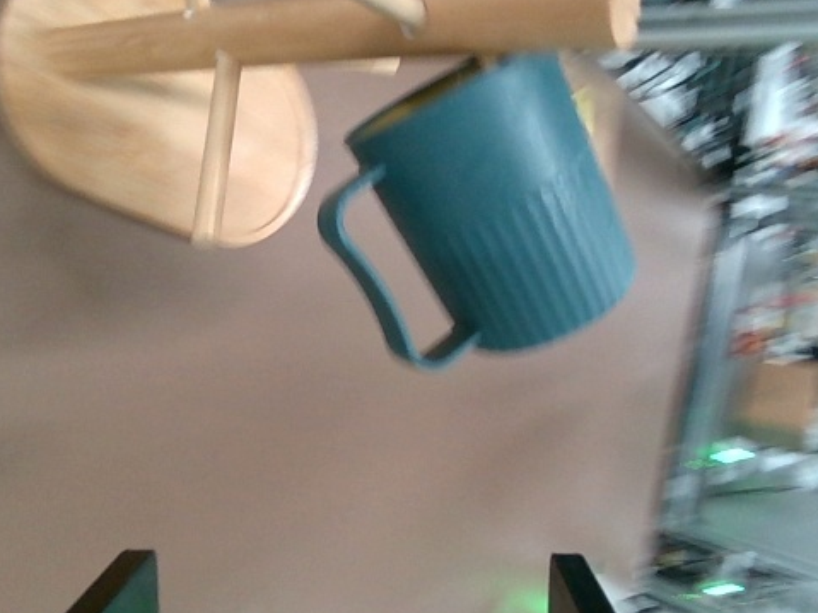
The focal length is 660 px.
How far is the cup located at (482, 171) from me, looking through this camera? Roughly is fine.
Around 21 centimeters.

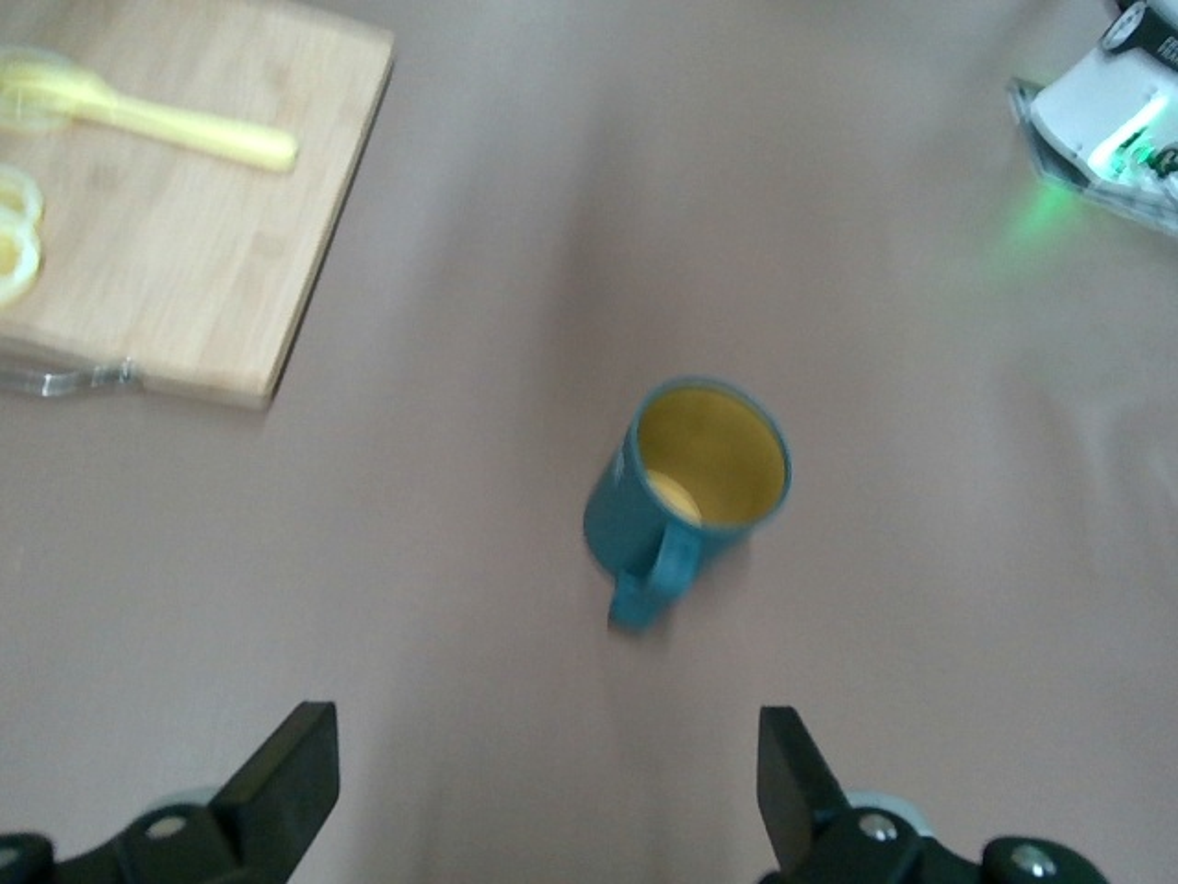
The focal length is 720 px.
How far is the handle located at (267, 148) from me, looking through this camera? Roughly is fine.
Around 44 centimeters.

